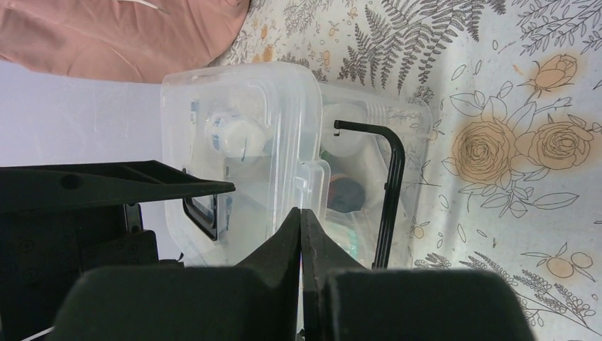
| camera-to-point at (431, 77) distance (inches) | 9.0 |
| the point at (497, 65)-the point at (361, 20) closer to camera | point at (497, 65) |
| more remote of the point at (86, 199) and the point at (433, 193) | point at (433, 193) |
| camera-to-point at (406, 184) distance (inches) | 9.8 |
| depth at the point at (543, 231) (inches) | 6.8 |
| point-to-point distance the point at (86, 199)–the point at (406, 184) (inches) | 8.5 |
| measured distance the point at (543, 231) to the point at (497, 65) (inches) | 4.1 |
